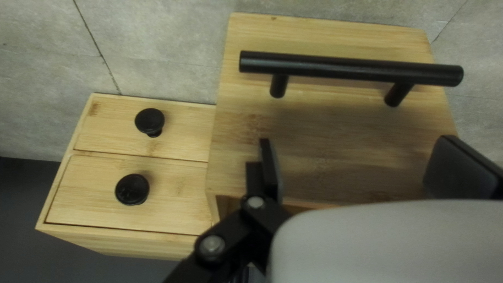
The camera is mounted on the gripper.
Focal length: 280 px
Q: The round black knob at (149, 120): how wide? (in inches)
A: 1.2 in.
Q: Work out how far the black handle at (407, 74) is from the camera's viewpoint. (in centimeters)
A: 16.2 cm.
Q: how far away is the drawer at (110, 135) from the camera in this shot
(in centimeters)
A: 31.4 cm.
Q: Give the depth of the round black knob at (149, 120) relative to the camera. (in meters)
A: 0.303 m.
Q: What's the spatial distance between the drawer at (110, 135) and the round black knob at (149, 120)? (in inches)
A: 2.0 in.
